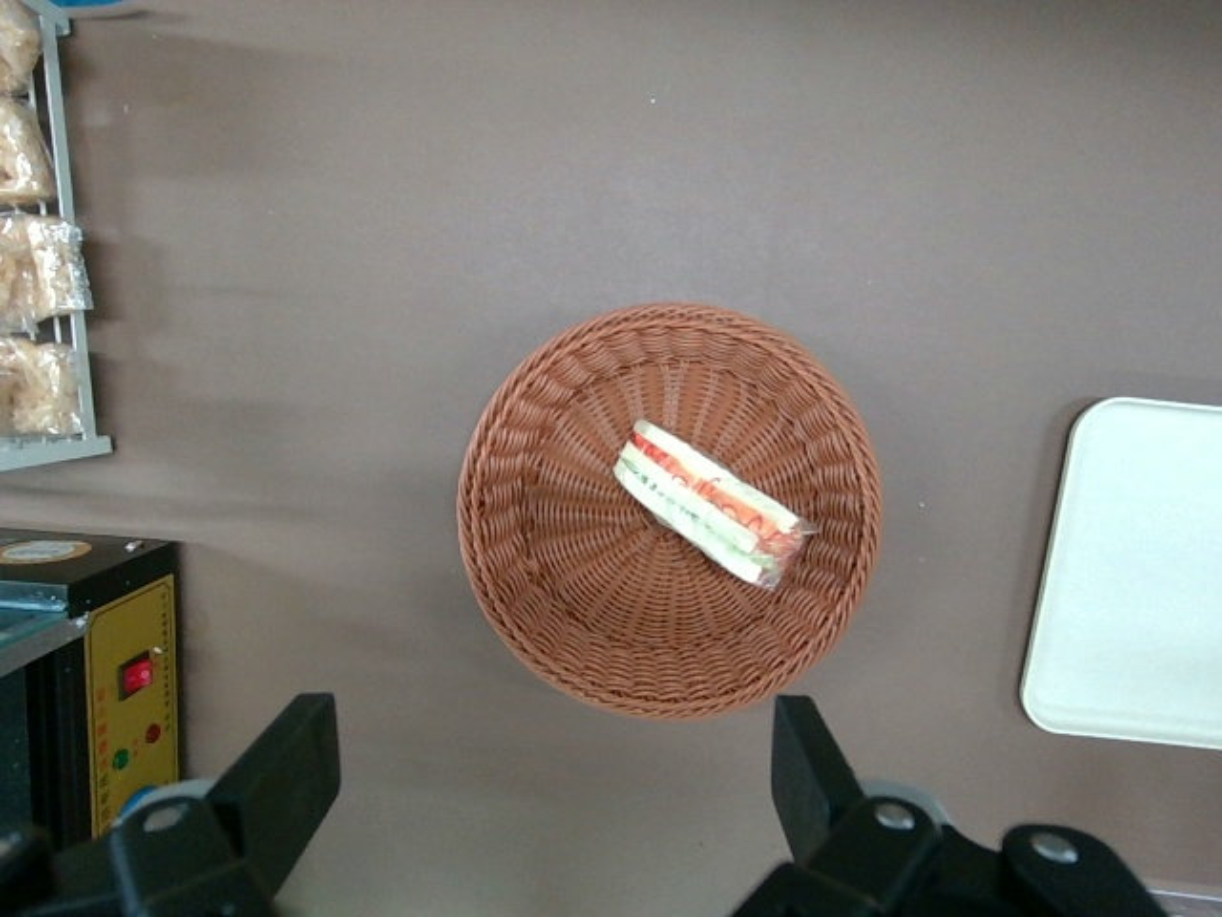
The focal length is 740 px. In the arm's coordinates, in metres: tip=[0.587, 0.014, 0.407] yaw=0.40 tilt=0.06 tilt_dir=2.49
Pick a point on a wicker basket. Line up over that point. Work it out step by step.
Wicker basket: at (552, 572)
Where the gripper would land: (612, 478)
Error right in the picture ≈ -0.047 m
Error up in the picture ≈ -0.072 m
Picture right, in the arm's axes = (cos(yaw), sin(yaw)) = (cos(0.40), sin(0.40)) = (0.921, 0.389)
Picture up, in the arm's axes = (-sin(yaw), cos(yaw)) = (-0.389, 0.921)
Move = error right × picture right + error up × picture up = -0.047 × (0.921, 0.389) + (-0.072) × (-0.389, 0.921) = (-0.015, -0.085) m
Target = tip + move = (0.587, 0.014) + (-0.015, -0.085) = (0.572, -0.071) m
Length of the move = √((-0.015)² + (-0.085)²) = 0.086 m
Lined up before moving (within 0.02 m)? 0.086 ≥ 0.02, so no
